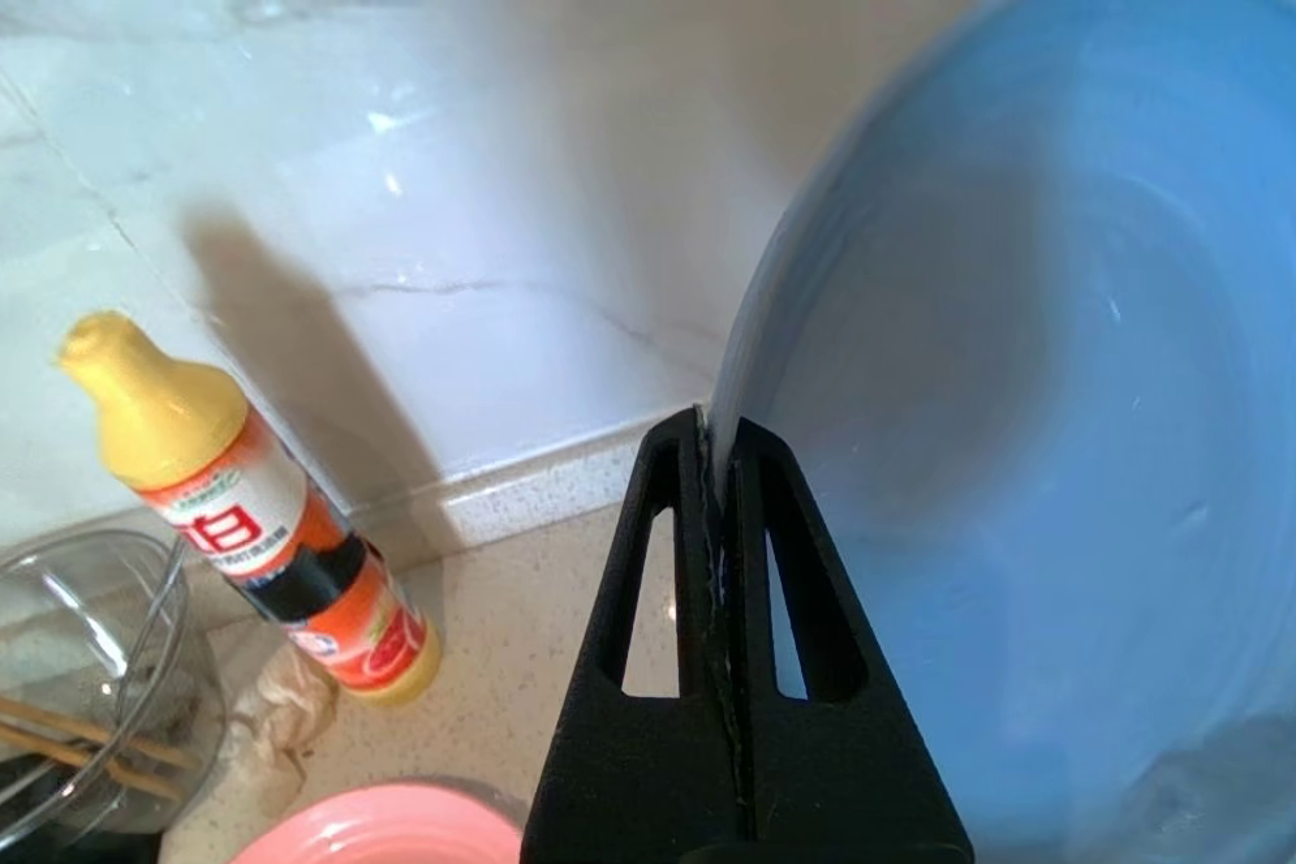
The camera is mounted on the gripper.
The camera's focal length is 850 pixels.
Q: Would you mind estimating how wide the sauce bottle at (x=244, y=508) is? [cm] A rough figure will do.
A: approx. 5 cm
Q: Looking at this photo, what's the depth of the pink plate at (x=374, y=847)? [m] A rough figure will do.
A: approx. 0.39 m
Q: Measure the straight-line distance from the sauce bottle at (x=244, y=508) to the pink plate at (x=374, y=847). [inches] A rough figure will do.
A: approx. 7 in
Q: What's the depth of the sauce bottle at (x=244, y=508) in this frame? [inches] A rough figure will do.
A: approx. 12 in
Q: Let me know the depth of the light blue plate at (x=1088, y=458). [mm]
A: approx. 181 mm
